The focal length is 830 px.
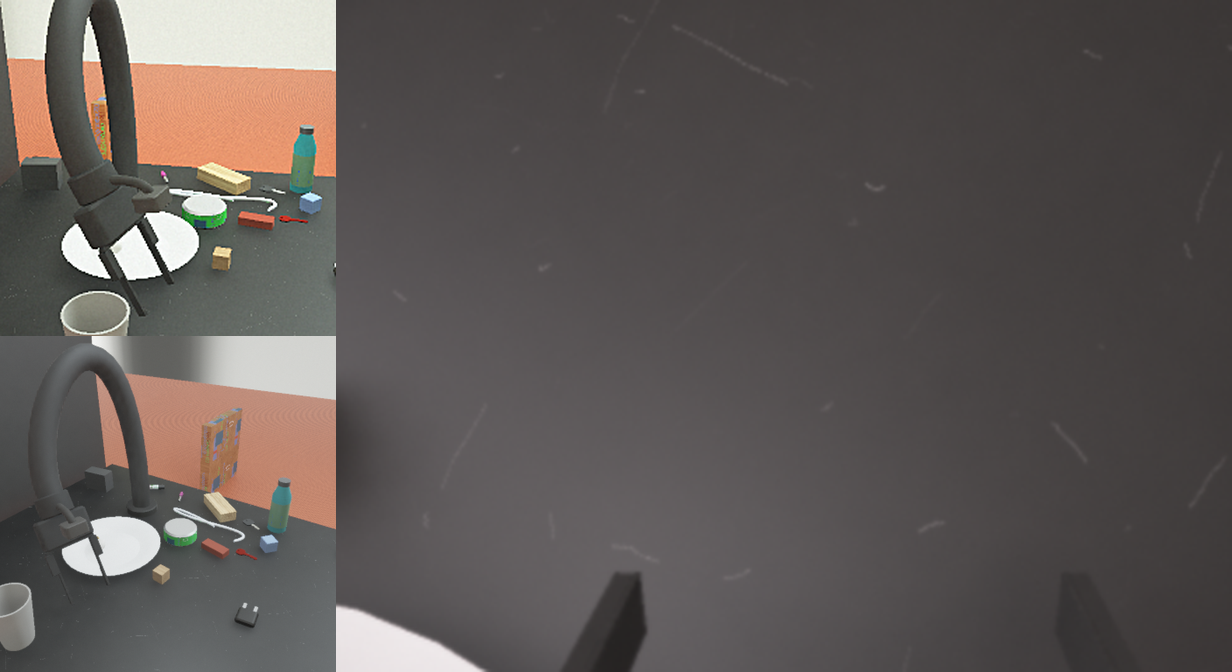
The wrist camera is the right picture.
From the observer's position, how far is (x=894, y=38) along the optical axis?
20.4 centimetres

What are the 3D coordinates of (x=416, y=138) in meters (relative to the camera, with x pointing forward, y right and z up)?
(0.215, -0.103, 0.055)

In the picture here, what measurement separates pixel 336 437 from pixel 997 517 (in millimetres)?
160

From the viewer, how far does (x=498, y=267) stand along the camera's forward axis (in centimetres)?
19.8

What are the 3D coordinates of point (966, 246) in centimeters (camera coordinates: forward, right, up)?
(18.3, 4.1, 2.0)

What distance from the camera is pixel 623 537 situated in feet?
0.566

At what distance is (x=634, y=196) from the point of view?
198 millimetres

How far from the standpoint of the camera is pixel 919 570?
0.163 meters

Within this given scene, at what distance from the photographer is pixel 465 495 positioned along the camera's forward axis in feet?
0.592

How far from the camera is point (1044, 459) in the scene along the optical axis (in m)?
0.166

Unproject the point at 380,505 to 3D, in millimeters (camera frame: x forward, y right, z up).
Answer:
(182, -98, -40)

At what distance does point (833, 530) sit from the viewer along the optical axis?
0.549 ft

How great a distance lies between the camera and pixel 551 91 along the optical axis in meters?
0.213
